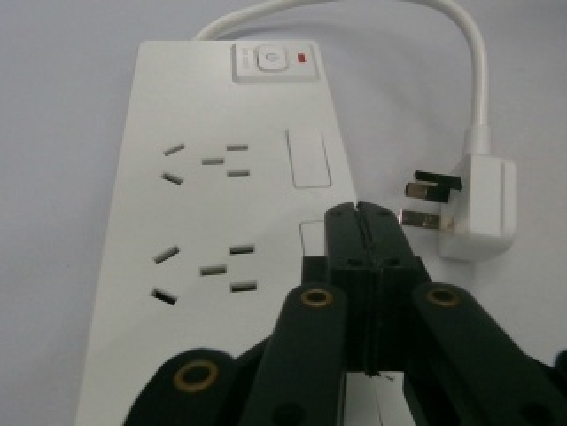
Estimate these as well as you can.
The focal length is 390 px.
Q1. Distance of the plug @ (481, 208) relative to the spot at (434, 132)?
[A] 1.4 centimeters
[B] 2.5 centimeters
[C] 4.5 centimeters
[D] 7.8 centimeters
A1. D

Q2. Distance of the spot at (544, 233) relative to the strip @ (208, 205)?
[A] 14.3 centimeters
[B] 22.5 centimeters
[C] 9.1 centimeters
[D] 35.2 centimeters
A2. A

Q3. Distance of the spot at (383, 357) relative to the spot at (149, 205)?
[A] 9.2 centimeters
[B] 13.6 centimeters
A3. A

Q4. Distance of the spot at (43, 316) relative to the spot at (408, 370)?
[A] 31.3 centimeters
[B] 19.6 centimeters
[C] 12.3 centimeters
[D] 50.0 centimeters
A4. C

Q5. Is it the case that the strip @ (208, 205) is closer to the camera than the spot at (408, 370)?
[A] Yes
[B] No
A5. B

